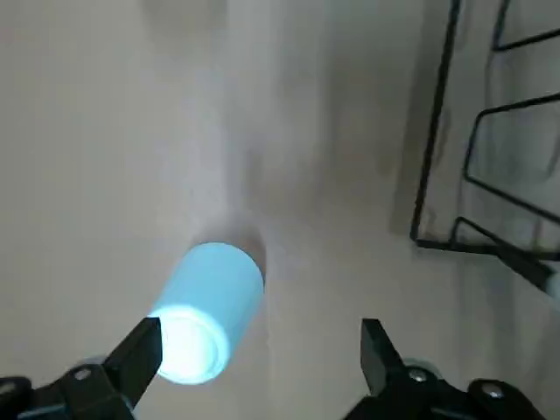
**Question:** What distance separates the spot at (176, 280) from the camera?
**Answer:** 22.4 centimeters

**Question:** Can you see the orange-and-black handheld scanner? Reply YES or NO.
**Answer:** NO

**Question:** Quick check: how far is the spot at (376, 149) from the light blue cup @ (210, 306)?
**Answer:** 15.0 centimeters

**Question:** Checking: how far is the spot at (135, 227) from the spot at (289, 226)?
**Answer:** 12.0 centimeters

